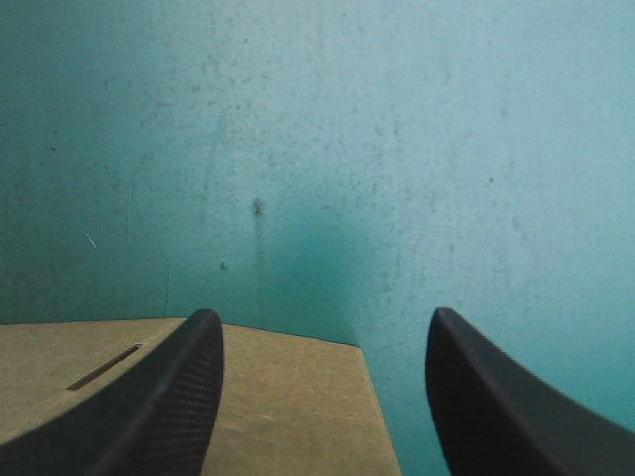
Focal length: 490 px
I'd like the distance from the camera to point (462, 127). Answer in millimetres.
Looks like 275 mm.
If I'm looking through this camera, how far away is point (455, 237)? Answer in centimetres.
Around 27.6 cm.
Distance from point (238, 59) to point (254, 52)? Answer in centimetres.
Just about 1.0 cm.
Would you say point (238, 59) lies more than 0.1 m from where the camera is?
yep
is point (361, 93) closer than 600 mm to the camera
yep
